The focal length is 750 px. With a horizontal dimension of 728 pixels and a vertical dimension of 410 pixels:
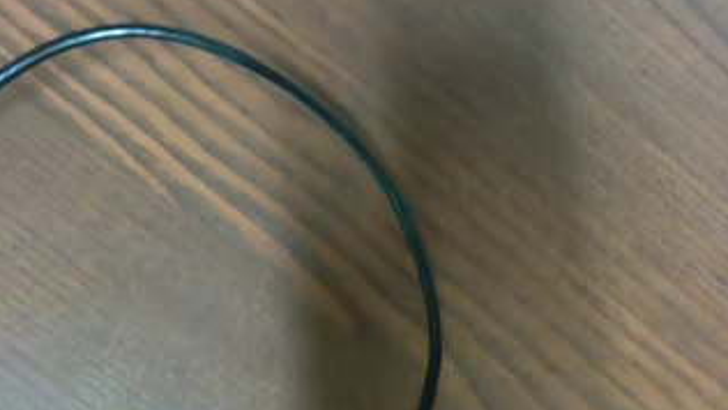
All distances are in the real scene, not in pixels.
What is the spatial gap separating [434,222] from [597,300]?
0.242 feet

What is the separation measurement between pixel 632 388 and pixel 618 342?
19 mm

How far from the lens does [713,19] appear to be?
0.34 m

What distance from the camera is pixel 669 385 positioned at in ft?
0.94

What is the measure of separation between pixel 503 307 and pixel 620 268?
0.06 m

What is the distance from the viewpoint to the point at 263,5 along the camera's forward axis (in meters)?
0.29

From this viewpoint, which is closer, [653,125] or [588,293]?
[588,293]

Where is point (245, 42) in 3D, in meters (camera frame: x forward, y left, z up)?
(0.289, 0.043, 0.060)

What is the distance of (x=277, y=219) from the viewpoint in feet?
0.90

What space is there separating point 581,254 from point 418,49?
4.14 inches

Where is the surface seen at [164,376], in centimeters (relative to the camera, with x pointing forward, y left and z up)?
(25.1, 6.5, -5.7)

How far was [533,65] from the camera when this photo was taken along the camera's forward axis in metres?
0.31

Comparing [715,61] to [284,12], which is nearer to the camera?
[284,12]

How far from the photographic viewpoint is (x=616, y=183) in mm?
306

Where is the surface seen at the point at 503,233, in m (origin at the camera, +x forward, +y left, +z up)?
(0.290, -0.055, -0.011)

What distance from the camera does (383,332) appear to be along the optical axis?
0.27m

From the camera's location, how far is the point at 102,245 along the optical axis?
25.9 centimetres

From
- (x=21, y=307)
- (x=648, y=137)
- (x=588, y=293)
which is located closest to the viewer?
(x=21, y=307)

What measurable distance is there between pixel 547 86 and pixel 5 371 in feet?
0.74

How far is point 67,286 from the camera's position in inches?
9.96

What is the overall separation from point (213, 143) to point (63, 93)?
0.05m

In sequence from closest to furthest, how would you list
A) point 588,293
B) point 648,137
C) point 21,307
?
point 21,307 → point 588,293 → point 648,137

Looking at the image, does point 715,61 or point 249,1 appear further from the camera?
point 715,61
